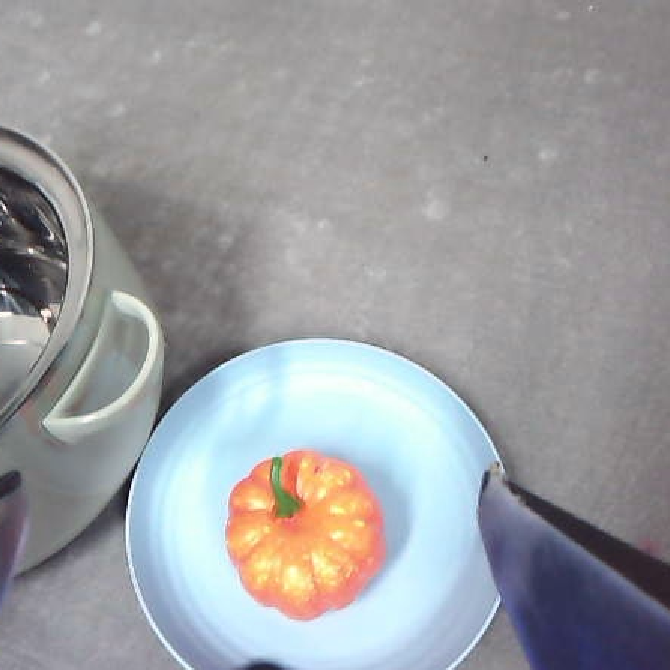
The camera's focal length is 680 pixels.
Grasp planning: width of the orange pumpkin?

7 centimetres wide.

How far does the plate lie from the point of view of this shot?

That's 40 centimetres.

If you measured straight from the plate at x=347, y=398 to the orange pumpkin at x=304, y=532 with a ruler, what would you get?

I'd say 10 centimetres.

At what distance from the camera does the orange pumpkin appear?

Roughly 31 centimetres from the viewpoint.

